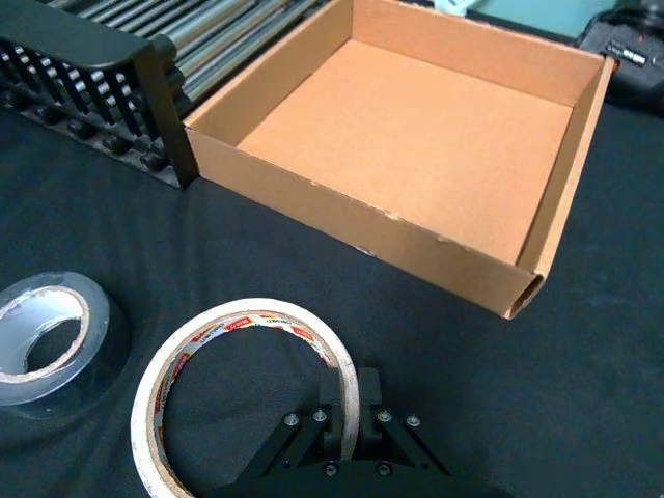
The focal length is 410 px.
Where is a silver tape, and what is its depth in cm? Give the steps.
Location: (47, 300)
Edge pixels: (64, 272), (64, 414)
Apparent size = 414 - 272 = 142 px
True size ≈ 6.1 cm
Depth = focal length · true size / apparent size = 410 · 6.1 / 142 = 17.6 cm
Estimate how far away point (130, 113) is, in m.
0.231
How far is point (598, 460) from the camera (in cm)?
16.4
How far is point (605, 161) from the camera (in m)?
0.267
